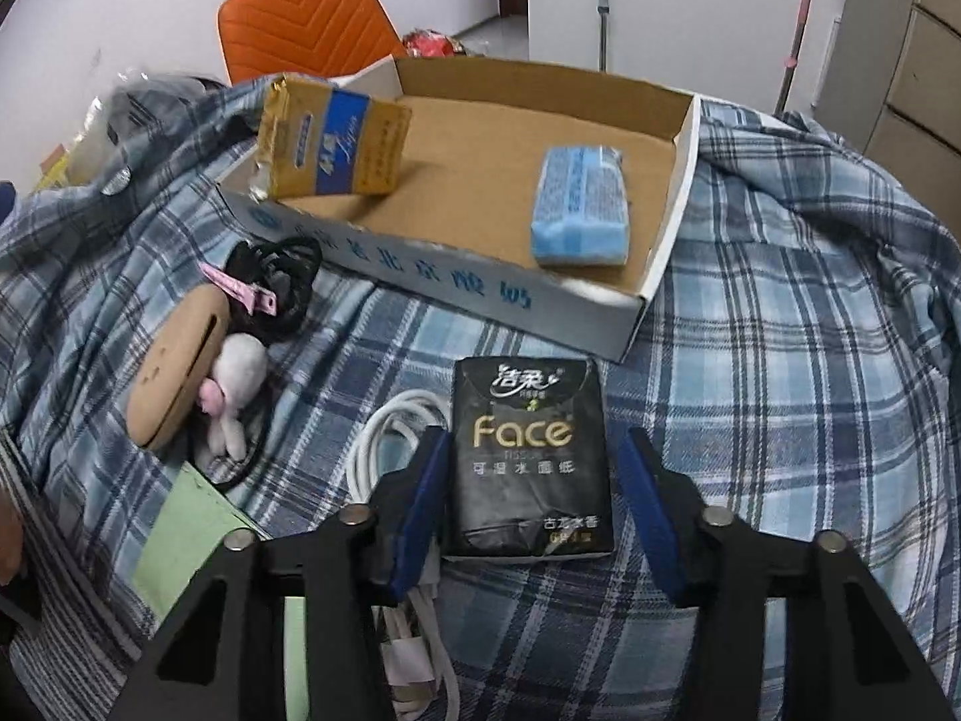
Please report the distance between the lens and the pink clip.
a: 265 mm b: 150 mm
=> b: 150 mm
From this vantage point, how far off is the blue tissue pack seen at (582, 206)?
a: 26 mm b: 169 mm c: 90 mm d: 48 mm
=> b: 169 mm
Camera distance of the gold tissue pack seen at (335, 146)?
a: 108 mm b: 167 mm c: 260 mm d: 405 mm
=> b: 167 mm
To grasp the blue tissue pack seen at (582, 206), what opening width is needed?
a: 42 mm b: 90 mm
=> a: 42 mm
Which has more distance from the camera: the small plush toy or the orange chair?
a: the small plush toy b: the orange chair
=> b: the orange chair
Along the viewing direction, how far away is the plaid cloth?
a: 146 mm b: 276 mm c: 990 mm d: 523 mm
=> a: 146 mm
